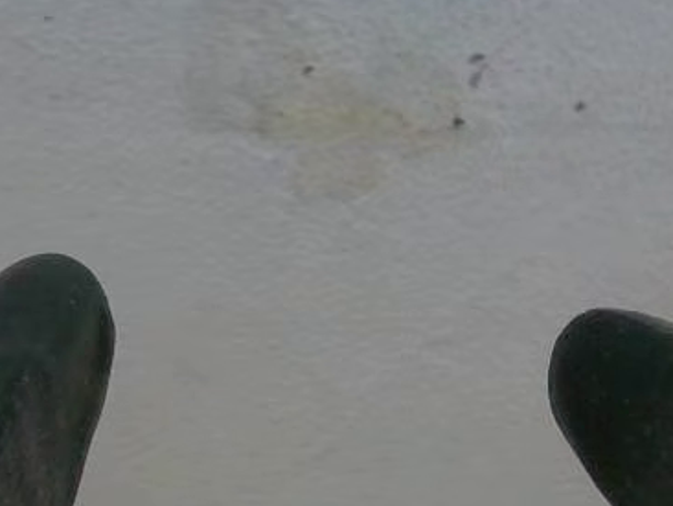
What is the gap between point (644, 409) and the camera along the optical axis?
0.281ft

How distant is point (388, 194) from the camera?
12.71 inches

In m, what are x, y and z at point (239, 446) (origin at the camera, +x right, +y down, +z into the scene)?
(-0.048, 0.096, 0.368)

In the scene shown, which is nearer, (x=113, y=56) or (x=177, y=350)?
(x=113, y=56)

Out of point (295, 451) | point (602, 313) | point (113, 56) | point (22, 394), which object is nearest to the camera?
point (22, 394)

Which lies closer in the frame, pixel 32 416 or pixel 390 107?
pixel 32 416

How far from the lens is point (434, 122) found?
313mm

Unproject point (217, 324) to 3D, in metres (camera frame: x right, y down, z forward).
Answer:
(-0.054, 0.032, 0.333)

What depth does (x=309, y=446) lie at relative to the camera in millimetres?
377

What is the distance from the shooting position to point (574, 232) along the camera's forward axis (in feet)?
1.151

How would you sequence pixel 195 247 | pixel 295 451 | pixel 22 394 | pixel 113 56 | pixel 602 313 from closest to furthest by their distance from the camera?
pixel 22 394, pixel 602 313, pixel 113 56, pixel 195 247, pixel 295 451

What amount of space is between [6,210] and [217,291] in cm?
9.3

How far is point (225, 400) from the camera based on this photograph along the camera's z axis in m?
0.353

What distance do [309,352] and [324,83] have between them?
126 millimetres

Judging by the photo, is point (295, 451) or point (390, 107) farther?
point (295, 451)

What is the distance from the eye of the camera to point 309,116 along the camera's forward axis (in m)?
0.300

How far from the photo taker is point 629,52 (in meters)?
0.316

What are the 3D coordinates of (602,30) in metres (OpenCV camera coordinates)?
(0.106, -0.089, 0.309)

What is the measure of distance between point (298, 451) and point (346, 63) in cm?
19.4

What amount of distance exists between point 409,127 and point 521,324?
120mm

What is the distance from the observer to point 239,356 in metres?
0.343

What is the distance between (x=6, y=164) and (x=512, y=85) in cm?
20.3

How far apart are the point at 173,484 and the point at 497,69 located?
24.8cm
